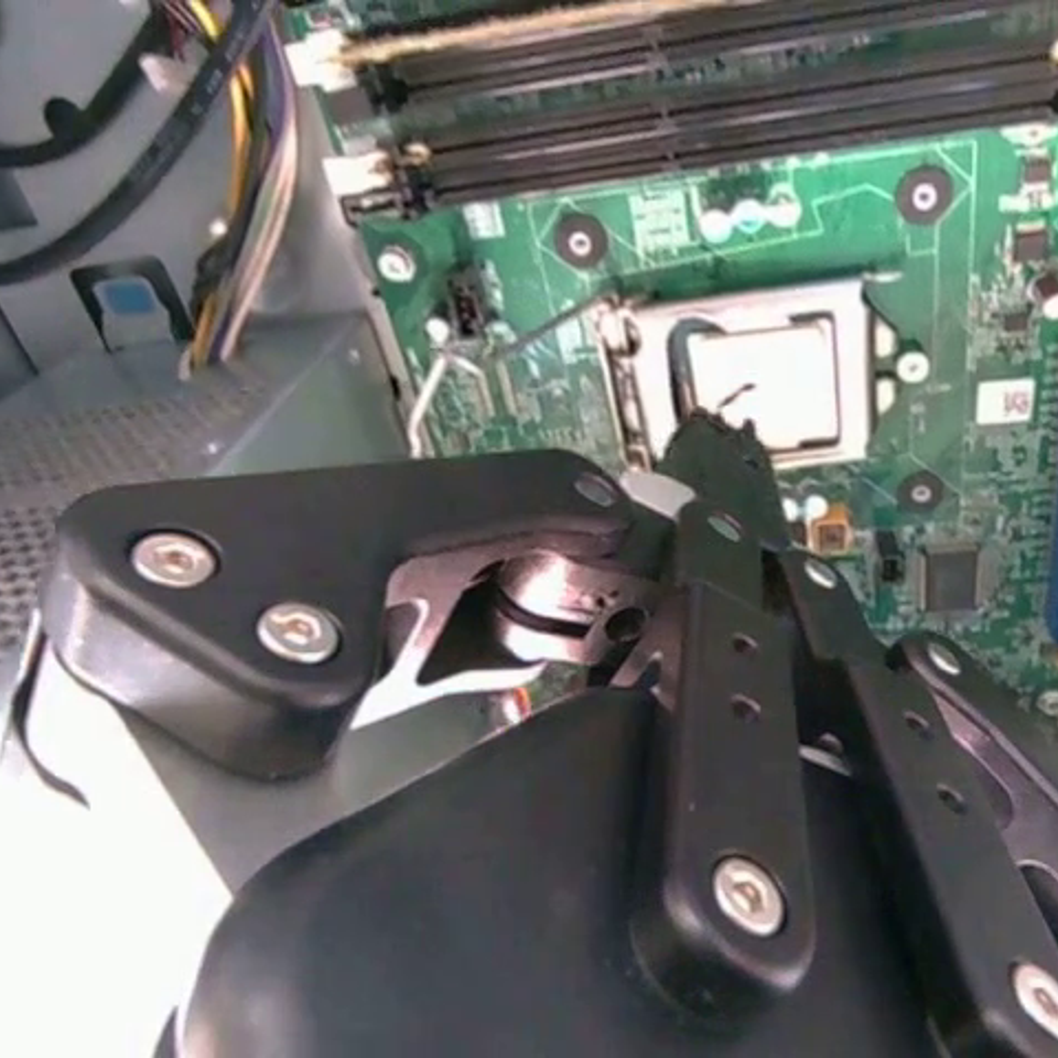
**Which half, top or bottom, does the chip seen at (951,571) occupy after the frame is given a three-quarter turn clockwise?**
top

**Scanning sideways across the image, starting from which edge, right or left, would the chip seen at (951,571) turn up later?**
left

